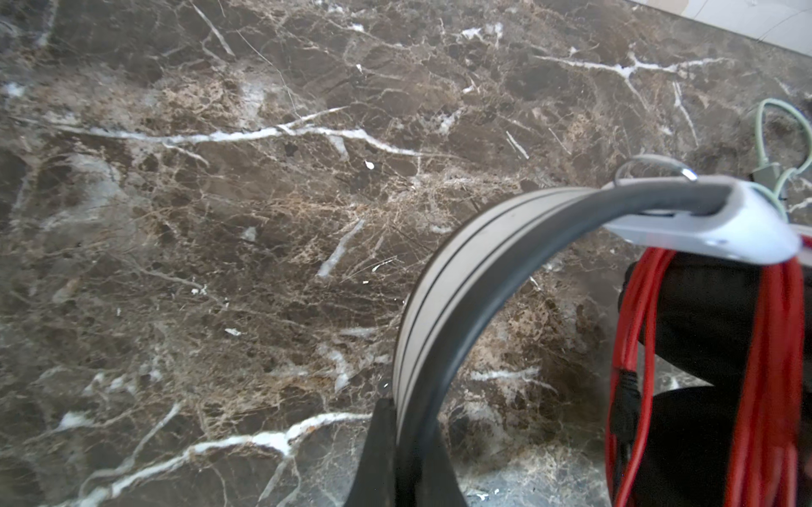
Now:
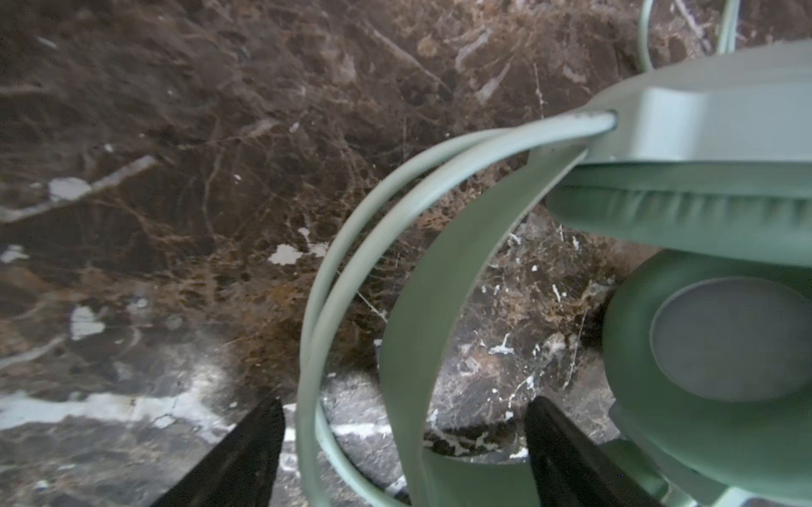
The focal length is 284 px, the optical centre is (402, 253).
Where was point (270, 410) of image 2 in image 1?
on the gripper
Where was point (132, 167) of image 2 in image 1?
out of view
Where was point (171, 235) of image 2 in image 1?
out of view
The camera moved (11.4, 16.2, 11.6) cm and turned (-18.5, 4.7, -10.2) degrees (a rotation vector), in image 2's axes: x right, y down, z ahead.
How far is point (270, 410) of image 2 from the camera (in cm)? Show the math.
Same point in image 1: it moves with the camera, so can't triangulate
Depth by eye: about 9.5 cm
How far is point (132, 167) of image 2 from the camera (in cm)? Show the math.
Same point in image 1: out of view, so can't triangulate
Depth by eye: about 9.0 cm
